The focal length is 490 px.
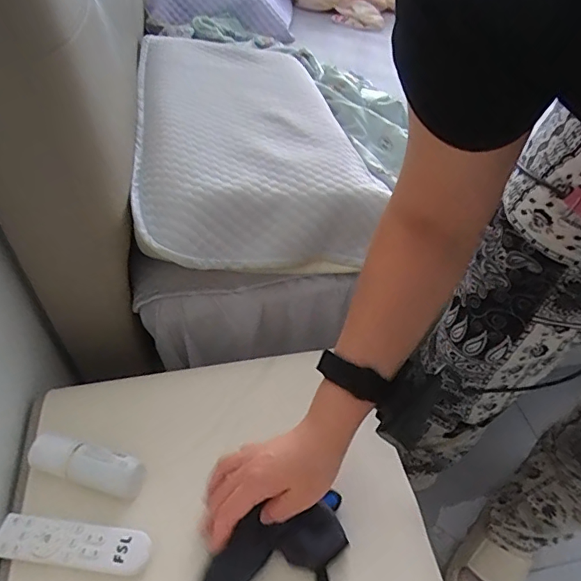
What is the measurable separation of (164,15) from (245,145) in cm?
66.7

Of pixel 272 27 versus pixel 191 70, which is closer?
pixel 191 70

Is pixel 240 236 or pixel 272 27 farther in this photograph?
pixel 272 27

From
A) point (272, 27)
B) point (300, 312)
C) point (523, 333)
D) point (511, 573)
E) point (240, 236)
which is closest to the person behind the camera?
point (523, 333)

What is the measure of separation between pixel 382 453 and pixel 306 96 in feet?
2.098

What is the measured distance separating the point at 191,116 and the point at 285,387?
0.438 metres

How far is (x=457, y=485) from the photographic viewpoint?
1344 millimetres

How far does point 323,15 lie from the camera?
4.552ft

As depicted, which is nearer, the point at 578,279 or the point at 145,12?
the point at 578,279

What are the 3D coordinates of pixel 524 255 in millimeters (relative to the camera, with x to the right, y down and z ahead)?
(262, -39, 544)

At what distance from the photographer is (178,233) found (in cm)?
59.9

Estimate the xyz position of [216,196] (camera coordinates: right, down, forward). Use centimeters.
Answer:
(-9.5, -12.2, 62.7)

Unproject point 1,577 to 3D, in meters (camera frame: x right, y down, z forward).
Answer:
(-0.265, 0.263, 0.445)

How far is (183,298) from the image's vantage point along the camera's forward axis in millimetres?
679

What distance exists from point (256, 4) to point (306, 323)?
3.171 ft

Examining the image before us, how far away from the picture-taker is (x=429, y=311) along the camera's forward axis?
43.0cm

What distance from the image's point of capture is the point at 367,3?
1.441 meters

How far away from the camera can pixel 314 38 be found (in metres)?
1.322

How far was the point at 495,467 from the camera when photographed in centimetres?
132.5

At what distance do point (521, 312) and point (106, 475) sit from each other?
1.602ft

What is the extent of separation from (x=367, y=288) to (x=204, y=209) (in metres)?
0.285

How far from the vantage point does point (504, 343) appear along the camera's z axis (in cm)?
59.5

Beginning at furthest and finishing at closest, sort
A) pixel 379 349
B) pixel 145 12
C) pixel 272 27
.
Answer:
pixel 272 27
pixel 145 12
pixel 379 349
